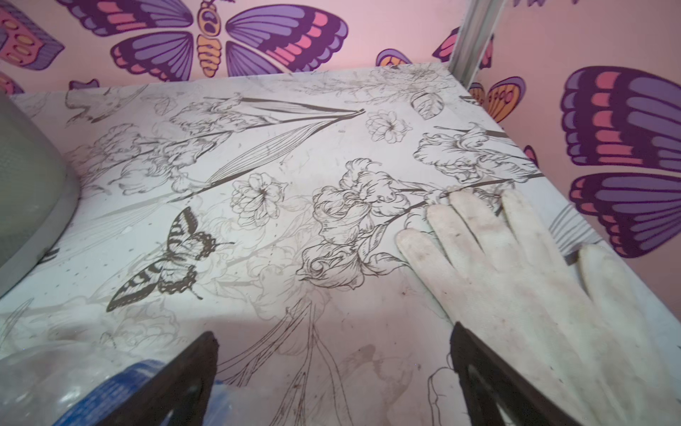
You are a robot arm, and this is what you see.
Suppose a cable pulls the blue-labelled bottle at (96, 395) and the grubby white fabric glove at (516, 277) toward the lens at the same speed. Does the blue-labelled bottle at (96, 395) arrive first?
Yes.
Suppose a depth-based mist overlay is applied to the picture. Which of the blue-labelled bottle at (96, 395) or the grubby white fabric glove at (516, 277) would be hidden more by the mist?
The grubby white fabric glove.
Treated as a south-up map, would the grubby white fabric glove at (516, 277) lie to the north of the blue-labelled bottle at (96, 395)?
No.
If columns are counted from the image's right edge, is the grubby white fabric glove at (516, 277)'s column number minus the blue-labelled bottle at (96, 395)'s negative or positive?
Negative.
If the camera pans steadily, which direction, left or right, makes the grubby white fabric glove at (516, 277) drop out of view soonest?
Left.
